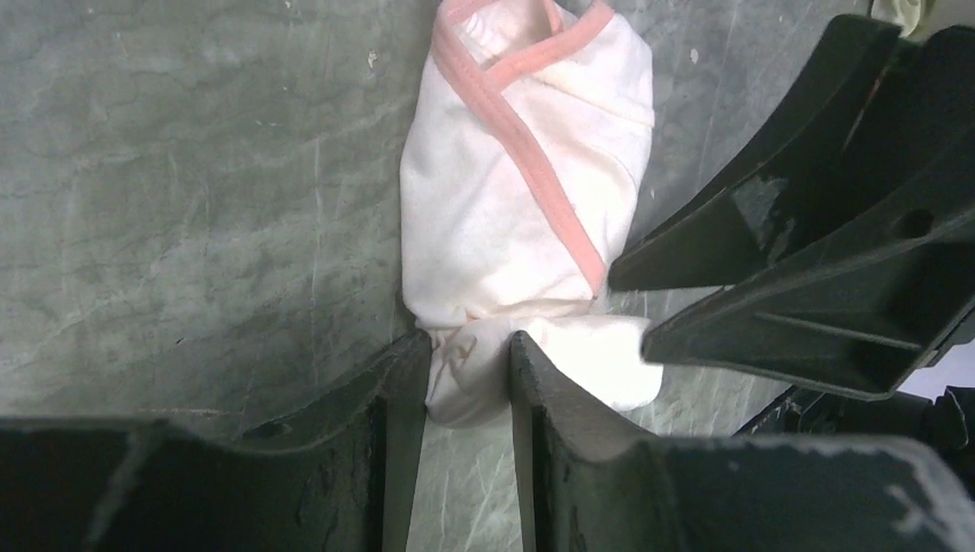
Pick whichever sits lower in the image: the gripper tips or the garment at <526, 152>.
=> the gripper tips
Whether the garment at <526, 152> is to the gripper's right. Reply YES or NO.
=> YES
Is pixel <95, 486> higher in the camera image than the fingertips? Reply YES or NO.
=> NO
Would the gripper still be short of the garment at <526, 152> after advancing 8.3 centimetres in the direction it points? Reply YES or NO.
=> NO
